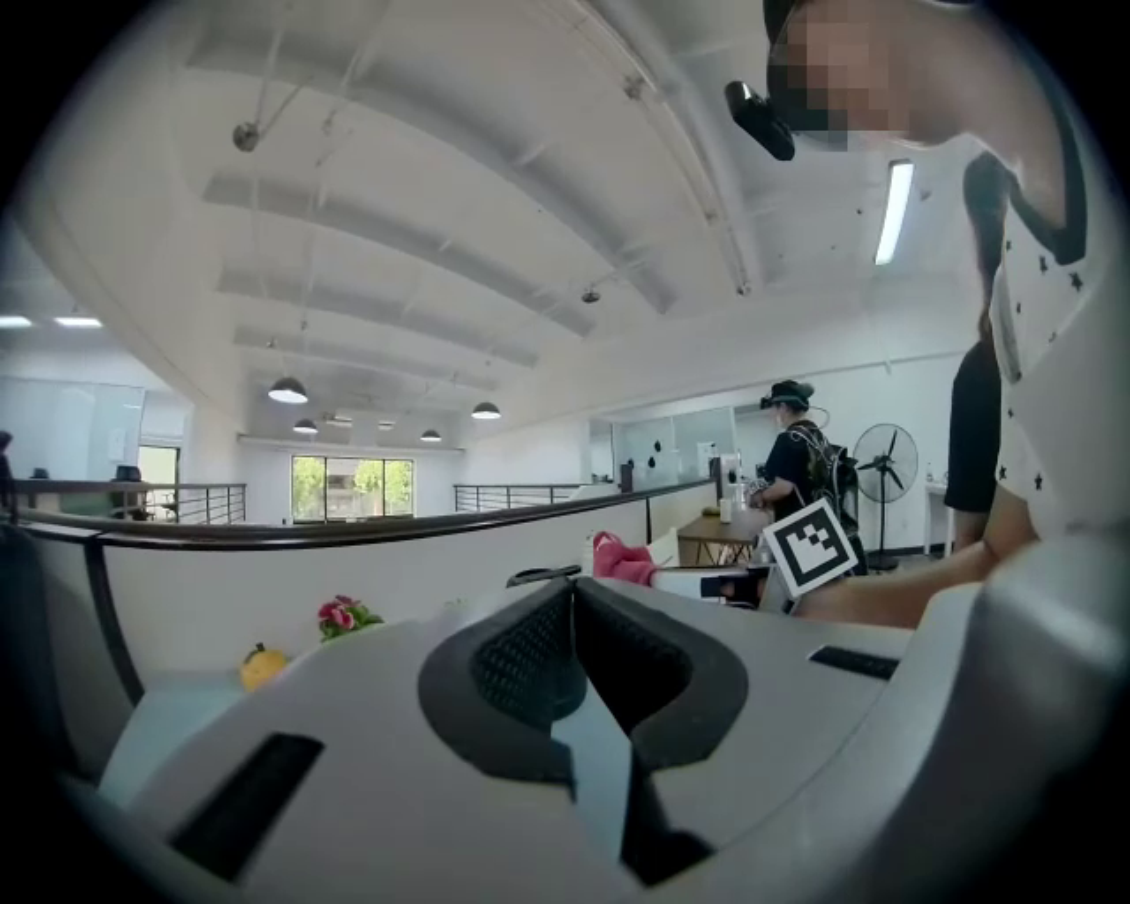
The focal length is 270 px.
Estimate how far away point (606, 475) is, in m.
5.316
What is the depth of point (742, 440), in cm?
417.5
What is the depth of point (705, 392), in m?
3.355
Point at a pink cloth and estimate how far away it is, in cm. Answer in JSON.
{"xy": [613, 560], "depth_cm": 28.7}
